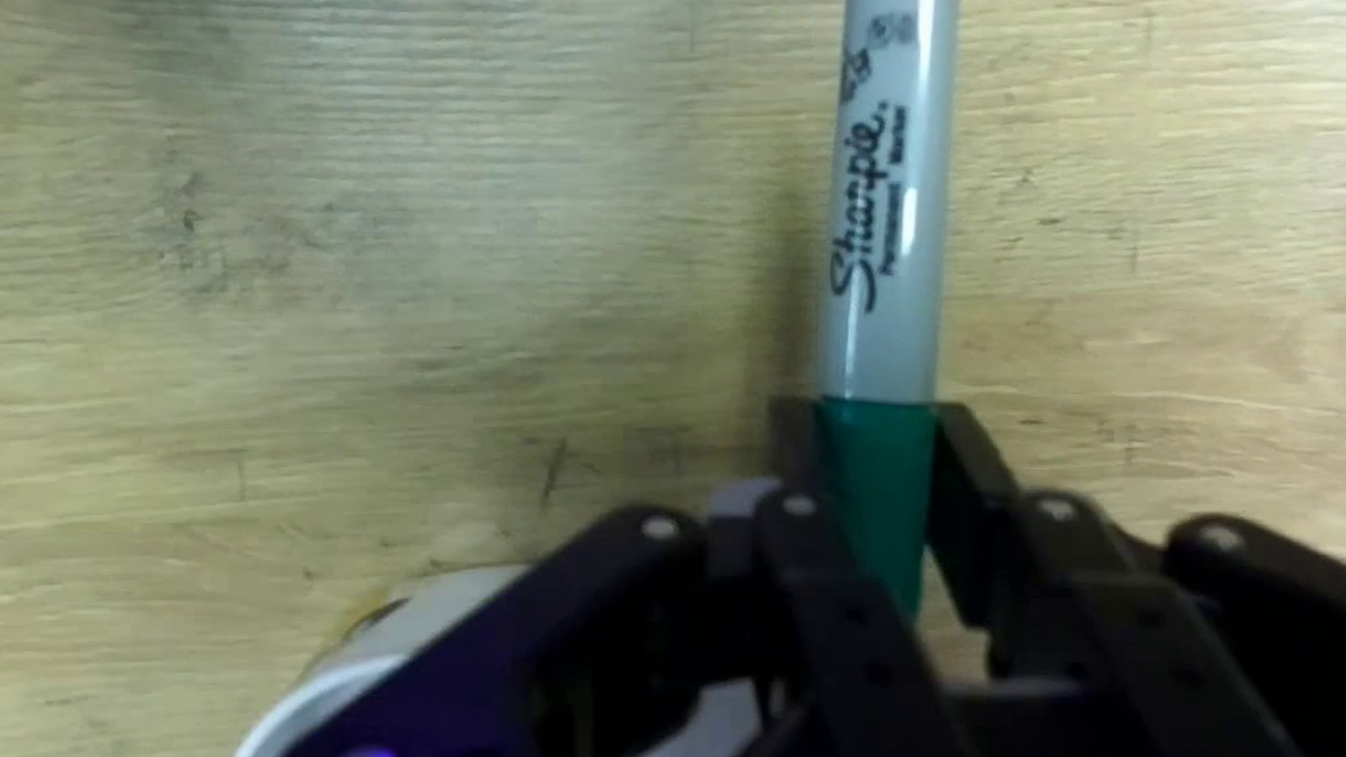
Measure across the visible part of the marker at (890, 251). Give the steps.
Physical span ≈ 1.9 cm
Opposite edges: (829, 248), (943, 254)
Span in pixels = sqrt((943 - 829)^2 + (254 - 248)^2) = 114 px
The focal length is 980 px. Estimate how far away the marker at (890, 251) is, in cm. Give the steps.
Depth = focal length * physical span / span in pixels = 980 * 1.9 / 114 = 16.3 cm
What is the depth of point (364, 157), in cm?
26.3
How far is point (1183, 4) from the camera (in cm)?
28.4
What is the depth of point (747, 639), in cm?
12.4
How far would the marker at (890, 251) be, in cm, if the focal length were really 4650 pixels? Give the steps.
Depth = focal length * physical span / span in pixels = 4650 * 1.9 / 114 = 77.5 cm
